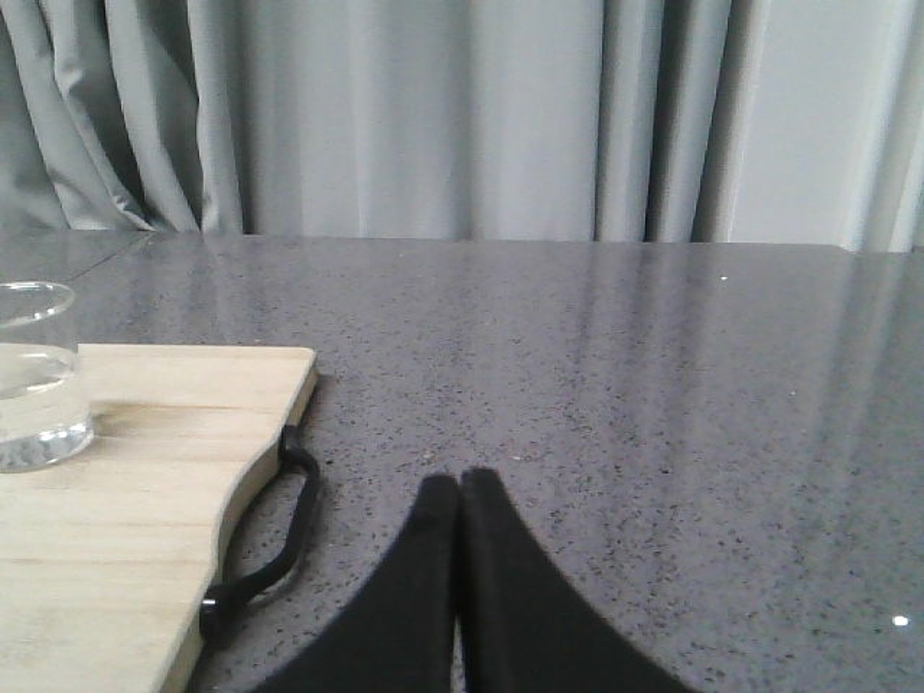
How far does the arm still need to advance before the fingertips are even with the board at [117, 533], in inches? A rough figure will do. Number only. 4
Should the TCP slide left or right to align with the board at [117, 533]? left
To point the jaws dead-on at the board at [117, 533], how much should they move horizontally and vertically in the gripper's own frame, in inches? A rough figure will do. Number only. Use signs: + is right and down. [-5, 3]
